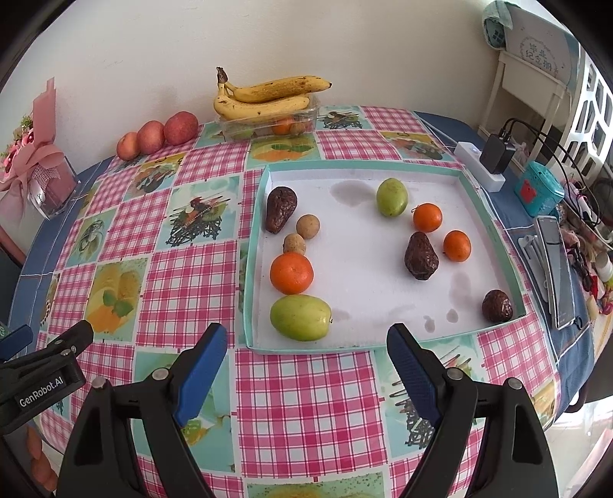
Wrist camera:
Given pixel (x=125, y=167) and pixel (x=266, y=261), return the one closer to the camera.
Pixel (x=266, y=261).
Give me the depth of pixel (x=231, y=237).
266 mm.
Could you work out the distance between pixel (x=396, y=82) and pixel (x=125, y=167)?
661 mm.
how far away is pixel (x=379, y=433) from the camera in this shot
153 mm.
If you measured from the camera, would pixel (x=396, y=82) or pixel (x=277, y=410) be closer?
Pixel (x=277, y=410).
